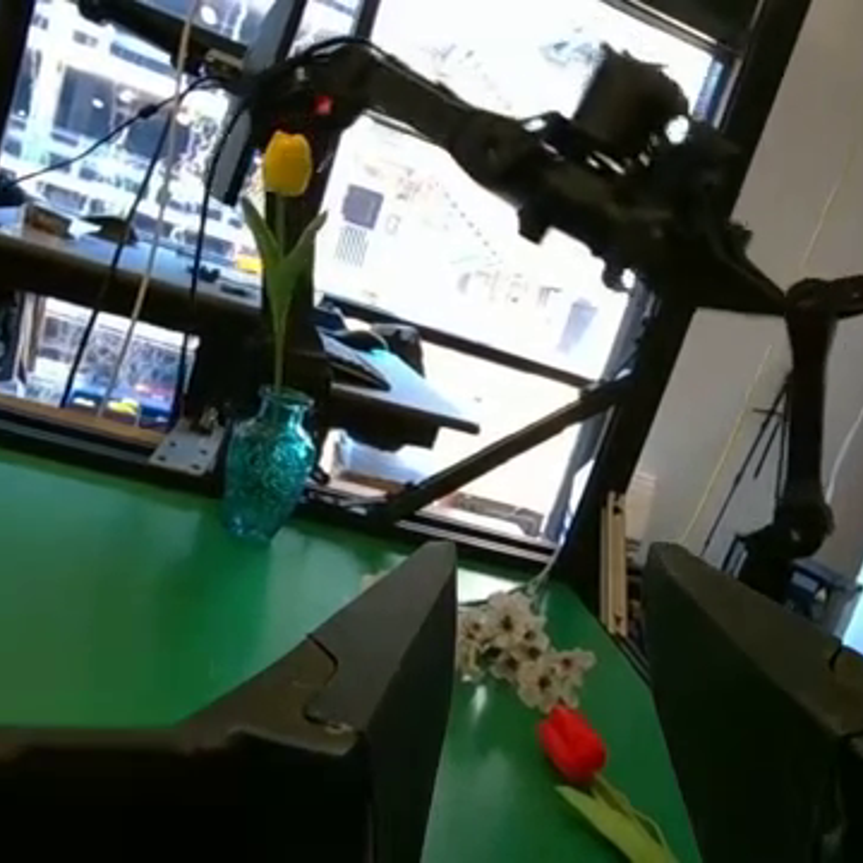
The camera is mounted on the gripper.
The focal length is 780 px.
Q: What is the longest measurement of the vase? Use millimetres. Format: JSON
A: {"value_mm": 141}
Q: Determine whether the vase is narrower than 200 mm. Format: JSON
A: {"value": true}
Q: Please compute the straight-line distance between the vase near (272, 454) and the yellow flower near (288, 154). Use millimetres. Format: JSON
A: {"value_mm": 266}
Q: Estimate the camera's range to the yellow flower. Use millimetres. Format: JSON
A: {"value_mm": 682}
